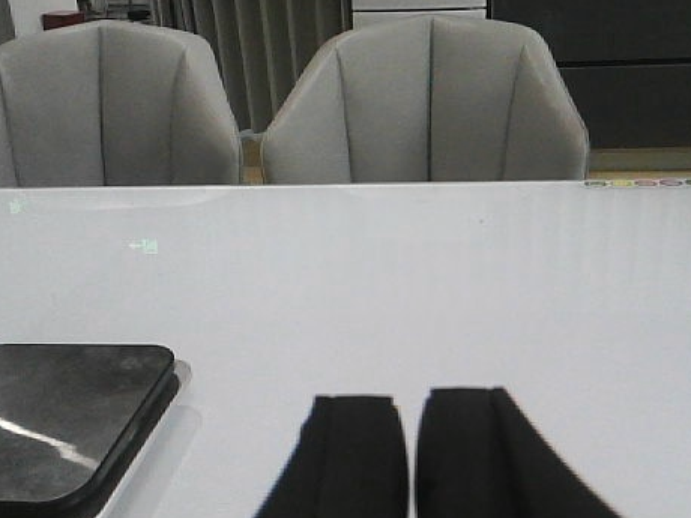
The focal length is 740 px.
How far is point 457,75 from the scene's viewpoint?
44.46 inches

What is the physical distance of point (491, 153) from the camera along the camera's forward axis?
3.647 feet

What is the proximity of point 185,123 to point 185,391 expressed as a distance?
28.38 inches

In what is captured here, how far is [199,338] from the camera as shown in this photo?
56.4 centimetres

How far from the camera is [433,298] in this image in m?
0.602

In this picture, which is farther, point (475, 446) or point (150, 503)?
point (150, 503)

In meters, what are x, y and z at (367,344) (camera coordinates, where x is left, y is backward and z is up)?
(-0.016, -0.540, -0.062)

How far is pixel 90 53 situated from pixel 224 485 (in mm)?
994

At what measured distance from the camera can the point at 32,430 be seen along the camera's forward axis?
1.330ft

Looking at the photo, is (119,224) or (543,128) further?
(543,128)

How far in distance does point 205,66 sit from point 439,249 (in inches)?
24.89

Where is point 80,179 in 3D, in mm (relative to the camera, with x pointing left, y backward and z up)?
(428, -1235, 130)

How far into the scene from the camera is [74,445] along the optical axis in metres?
0.390

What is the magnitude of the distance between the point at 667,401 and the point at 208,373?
300mm

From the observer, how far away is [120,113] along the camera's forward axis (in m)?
1.215

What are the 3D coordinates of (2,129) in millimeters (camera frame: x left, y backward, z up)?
(531, -1192, 201)

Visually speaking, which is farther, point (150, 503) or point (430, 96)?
point (430, 96)

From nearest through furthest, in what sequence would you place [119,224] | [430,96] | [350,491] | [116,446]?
[350,491] → [116,446] → [119,224] → [430,96]

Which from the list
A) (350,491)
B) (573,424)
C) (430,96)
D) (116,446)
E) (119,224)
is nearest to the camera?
(350,491)

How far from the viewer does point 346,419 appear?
4.21 inches

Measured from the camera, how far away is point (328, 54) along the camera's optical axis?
1148 mm

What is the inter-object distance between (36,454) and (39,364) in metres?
0.095

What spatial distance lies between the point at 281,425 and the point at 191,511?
0.081m
